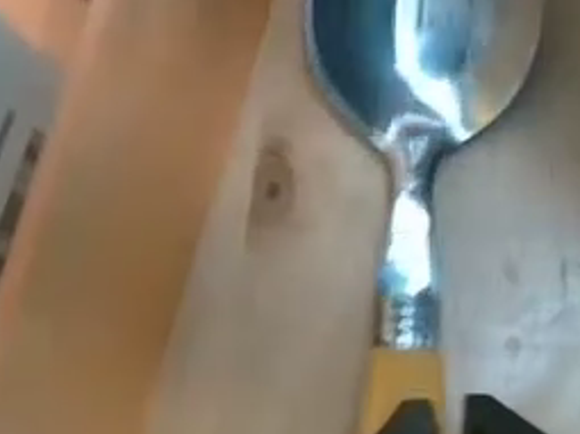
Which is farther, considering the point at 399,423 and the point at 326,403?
the point at 326,403

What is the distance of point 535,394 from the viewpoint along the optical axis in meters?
0.12

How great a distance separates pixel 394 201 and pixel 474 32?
0.109ft

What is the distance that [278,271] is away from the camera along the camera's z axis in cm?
13.3

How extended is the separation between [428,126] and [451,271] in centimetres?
2.6

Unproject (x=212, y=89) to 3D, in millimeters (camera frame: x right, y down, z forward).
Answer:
(-12, -21, 130)

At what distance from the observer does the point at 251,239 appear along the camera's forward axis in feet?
0.44

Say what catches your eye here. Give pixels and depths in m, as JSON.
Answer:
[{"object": "spoon", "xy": [417, 19], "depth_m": 0.133}]

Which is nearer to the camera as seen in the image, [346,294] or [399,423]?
[399,423]

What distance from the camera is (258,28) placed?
0.14m

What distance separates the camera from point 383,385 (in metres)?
0.12

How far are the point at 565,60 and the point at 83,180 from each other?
0.290 feet

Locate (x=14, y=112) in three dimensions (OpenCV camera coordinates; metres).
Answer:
(-0.030, -0.011, 0.087)

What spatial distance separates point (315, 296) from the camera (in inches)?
5.18

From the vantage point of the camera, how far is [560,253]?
0.418ft

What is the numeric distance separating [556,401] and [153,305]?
71 millimetres

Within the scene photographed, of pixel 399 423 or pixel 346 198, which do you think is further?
pixel 346 198

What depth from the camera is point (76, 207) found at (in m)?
0.10
